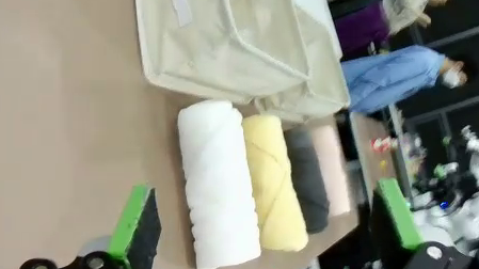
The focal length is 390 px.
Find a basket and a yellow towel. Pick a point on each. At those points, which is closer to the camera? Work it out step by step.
Basket: at (219, 30), depth ≈ 43.9 cm
Yellow towel: at (280, 217), depth ≈ 56.3 cm
Depths: 43.9 < 56.3
Closer to the camera: basket
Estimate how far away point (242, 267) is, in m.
0.530
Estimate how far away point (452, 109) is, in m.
4.171
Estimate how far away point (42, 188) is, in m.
0.297
